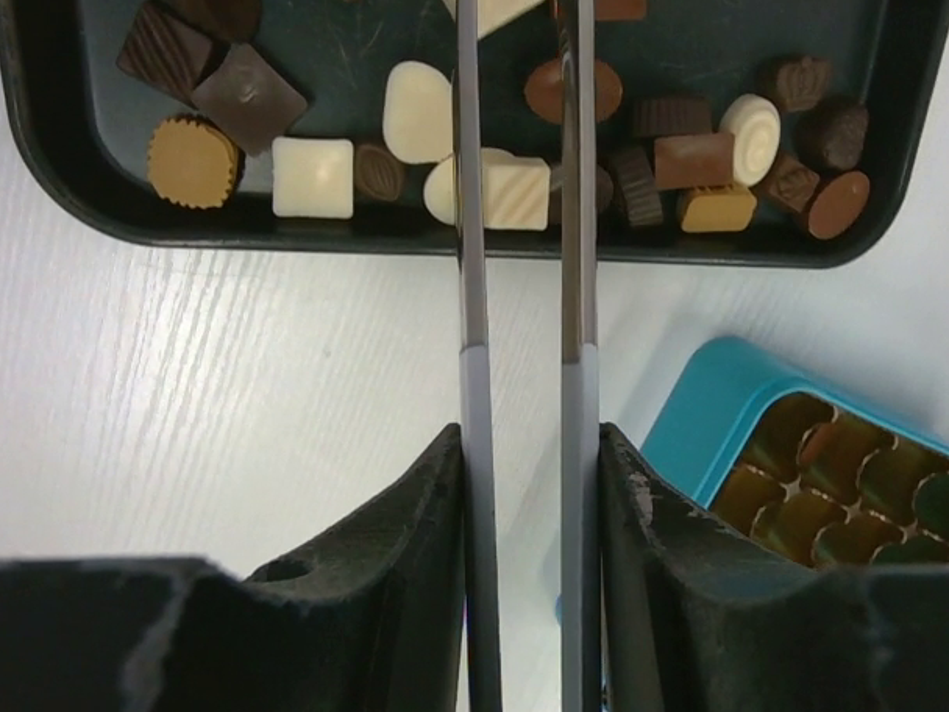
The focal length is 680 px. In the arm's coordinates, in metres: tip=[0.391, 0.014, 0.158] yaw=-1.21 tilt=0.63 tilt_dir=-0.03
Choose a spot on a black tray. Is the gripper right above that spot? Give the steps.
Black tray: at (868, 21)
Where the gripper would land: (441, 294)
Offset right in the picture ≈ 0.192 m
Offset up in the picture ≈ 0.112 m
Picture right, in the arm's axes = (cos(yaw), sin(yaw)) = (cos(-1.21), sin(-1.21)) = (0.353, -0.936)
Picture up, in the arm's axes = (-sin(yaw), cos(yaw)) = (0.936, 0.353)
Move = offset right · picture right + offset up · picture up = 0.192 · (0.353, -0.936) + 0.112 · (0.936, 0.353) = (0.173, -0.140) m
New position = tip + move = (0.391, 0.014) + (0.173, -0.140) = (0.564, -0.126) m
Distance to move = √(0.173² + (-0.140)²) = 0.223 m
Lined up (within 0.02 m)? 0.223 ≥ 0.02, so no
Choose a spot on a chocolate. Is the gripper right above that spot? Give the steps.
Chocolate: at (247, 99)
Where the gripper would land: (441, 294)
Offset right in the picture ≈ -0.064 m
Offset up in the picture ≈ 0.076 m
Picture right, in the arm's axes = (cos(yaw), sin(yaw)) = (cos(-1.21), sin(-1.21)) = (0.353, -0.936)
Picture up, in the arm's axes = (-sin(yaw), cos(yaw)) = (0.936, 0.353)
Move = offset right · picture right + offset up · picture up = -0.064 · (0.353, -0.936) + 0.076 · (0.936, 0.353) = (0.049, 0.087) m
New position = tip + move = (0.391, 0.014) + (0.049, 0.087) = (0.440, 0.101) m
Distance to move = √(0.049² + 0.087²) = 0.100 m
Lined up (within 0.02 m)? 0.100 ≥ 0.02, so no
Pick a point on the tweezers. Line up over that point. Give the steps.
Tweezers: at (578, 686)
Where the gripper would land: (441, 294)
Offset right in the picture ≈ -0.004 m
Offset up in the picture ≈ -0.025 m
Picture right, in the arm's axes = (cos(yaw), sin(yaw)) = (cos(-1.21), sin(-1.21)) = (0.353, -0.936)
Picture up, in the arm's axes = (-sin(yaw), cos(yaw)) = (0.936, 0.353)
Move = offset right · picture right + offset up · picture up = -0.004 · (0.353, -0.936) + (-0.025) · (0.936, 0.353) = (-0.025, -0.005) m
New position = tip + move = (0.391, 0.014) + (-0.025, -0.005) = (0.366, 0.009) m
Distance to move = √((-0.025)² + (-0.005)²) = 0.025 m
Lined up to begin with (within 0.02 m)? 0.025 ≥ 0.02, so no
